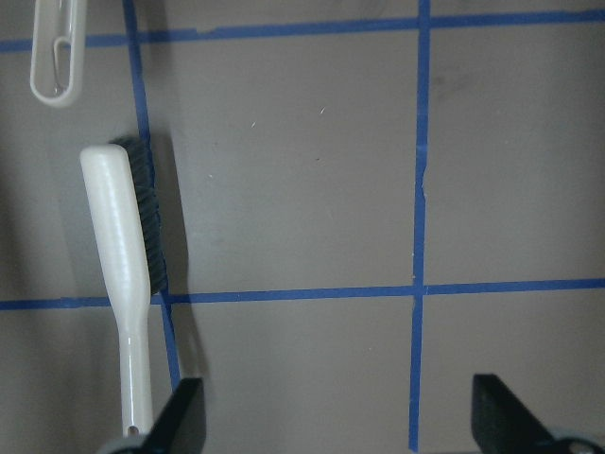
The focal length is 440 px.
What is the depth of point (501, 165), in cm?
39.3
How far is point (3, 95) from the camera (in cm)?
38.2
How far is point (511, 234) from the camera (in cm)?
40.9
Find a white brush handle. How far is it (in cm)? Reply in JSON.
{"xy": [106, 167], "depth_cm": 33.9}
